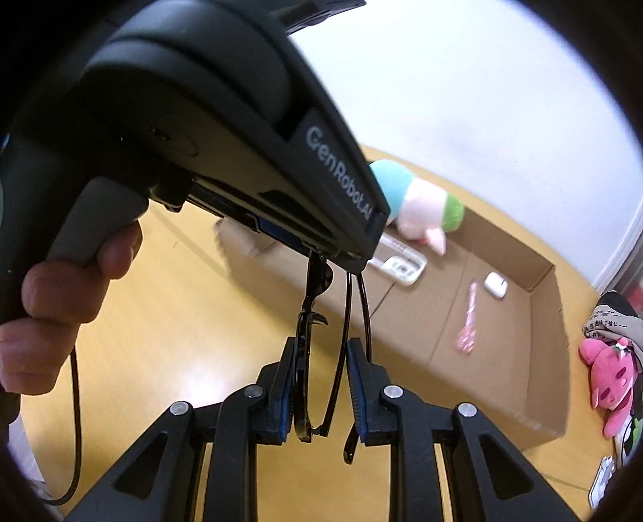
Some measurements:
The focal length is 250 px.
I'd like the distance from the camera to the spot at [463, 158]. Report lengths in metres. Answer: Its depth is about 0.72m.
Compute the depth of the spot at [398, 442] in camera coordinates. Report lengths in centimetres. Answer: I'd estimate 6cm.
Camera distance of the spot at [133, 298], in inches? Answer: It's about 10in away.
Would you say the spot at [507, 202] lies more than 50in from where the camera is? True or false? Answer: False.
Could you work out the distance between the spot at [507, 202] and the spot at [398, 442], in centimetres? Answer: 98cm or so.
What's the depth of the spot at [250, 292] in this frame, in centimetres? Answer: The depth is 30cm.
